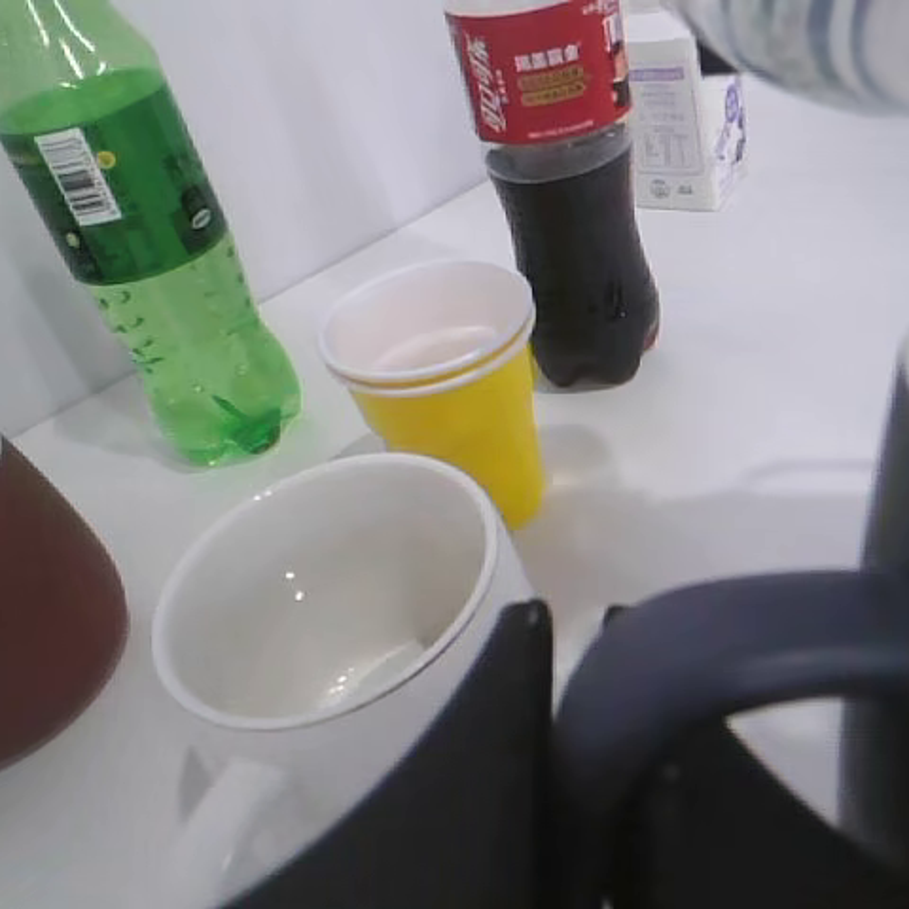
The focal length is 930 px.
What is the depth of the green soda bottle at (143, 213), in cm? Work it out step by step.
True span ≈ 5.9 cm
Opposite edges: (59, 250), (209, 185)
Apparent span = sqrt((209 - 59)^2 + (250 - 185)^2) = 163 px
Distance = focal length * true span / apparent span = 930 * 5.9 / 163 = 33.7 cm
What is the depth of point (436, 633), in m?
0.278
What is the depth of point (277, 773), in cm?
19.0
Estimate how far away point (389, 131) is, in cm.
55.2
